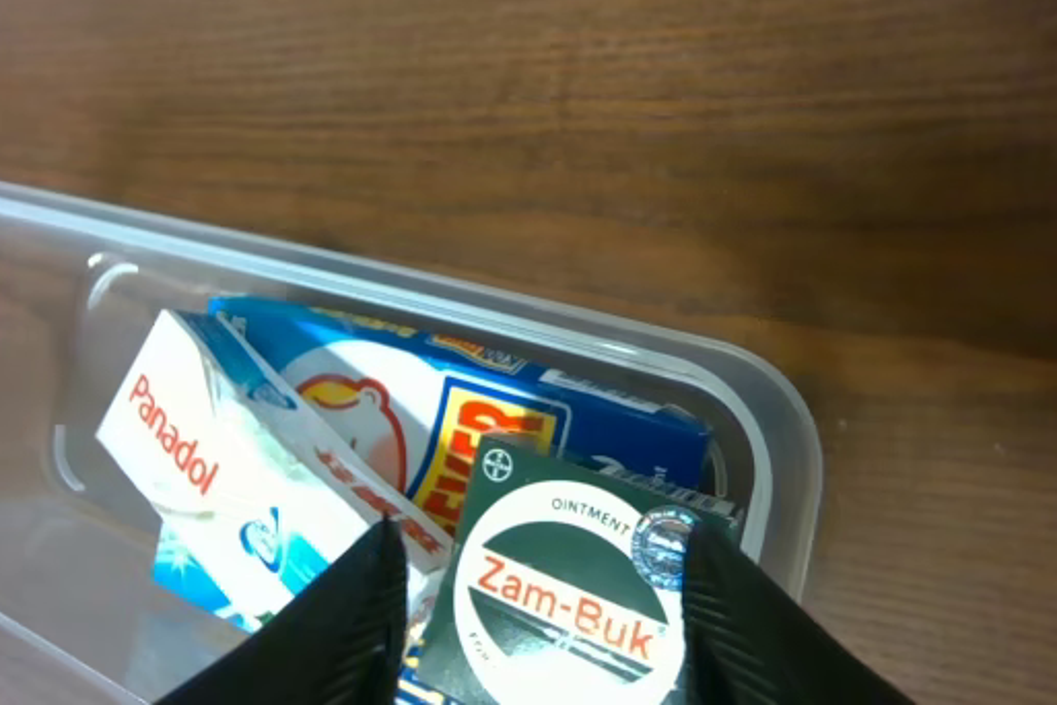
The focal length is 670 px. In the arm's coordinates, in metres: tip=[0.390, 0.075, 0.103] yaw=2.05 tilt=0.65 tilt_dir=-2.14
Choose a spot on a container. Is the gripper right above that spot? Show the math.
Container: at (25, 526)
Where the gripper would land: (632, 522)
Gap right in the image ~ -0.295 m
Gap up in the image ~ -0.030 m
Image right, in the arm's axes = (cos(yaw), sin(yaw)) = (cos(2.05), sin(2.05)) = (-0.461, 0.887)
Image up, in the arm's axes = (-sin(yaw), cos(yaw)) = (-0.887, -0.461)
Move = gap right * image right + gap up * image up = -0.295 * (-0.461, 0.887) + (-0.030) * (-0.887, -0.461) = (0.163, -0.248) m
New position = tip + move = (0.390, 0.075) + (0.163, -0.248) = (0.553, -0.173) m
Distance to move = sqrt(0.163**2 + (-0.248)**2) = 0.297 m
Lined up (within 0.02 m)? 0.297 >= 0.02, so no
